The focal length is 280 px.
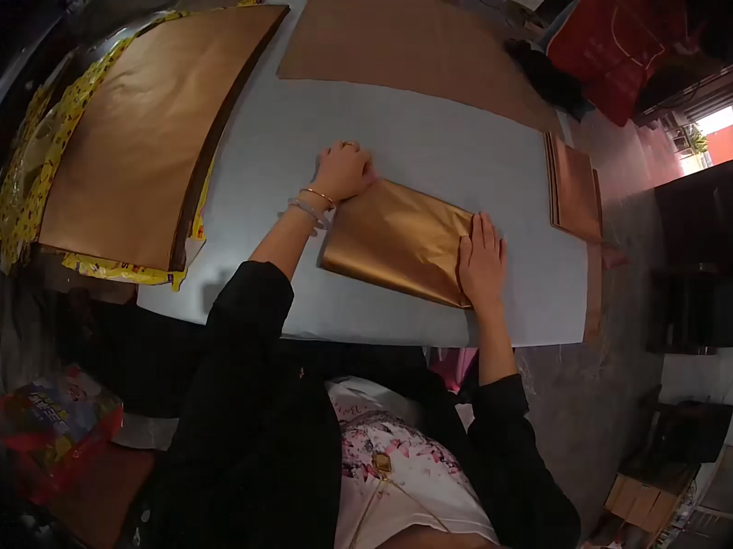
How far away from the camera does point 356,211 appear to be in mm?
420

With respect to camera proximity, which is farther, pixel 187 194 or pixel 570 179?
pixel 570 179

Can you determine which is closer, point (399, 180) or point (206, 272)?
point (206, 272)

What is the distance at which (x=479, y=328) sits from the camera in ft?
1.405

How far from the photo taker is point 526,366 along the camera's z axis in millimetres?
1005

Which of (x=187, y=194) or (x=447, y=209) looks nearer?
(x=187, y=194)

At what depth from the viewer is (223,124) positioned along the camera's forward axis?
0.399 meters

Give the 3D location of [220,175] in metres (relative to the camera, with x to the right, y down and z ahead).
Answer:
(-0.247, -0.167, 0.407)

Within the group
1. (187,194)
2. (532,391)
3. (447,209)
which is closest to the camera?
(187,194)

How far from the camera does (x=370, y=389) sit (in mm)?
480

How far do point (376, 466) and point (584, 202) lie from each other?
67.2 centimetres

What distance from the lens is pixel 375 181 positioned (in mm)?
434

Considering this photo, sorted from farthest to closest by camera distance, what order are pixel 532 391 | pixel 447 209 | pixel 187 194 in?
pixel 532 391
pixel 447 209
pixel 187 194

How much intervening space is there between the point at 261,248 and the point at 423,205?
26.8 centimetres

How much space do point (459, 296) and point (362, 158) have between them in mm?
271

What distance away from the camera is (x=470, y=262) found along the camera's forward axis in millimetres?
440

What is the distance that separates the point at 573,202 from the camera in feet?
1.607

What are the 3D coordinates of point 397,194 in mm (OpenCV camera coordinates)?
(49, -129, 440)

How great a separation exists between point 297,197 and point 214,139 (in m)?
0.228

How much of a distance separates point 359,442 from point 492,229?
0.396 metres

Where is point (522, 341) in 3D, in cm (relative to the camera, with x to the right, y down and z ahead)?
(30.5, 13.1, 48.0)

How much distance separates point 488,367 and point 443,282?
0.529 ft

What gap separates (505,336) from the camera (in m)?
0.407
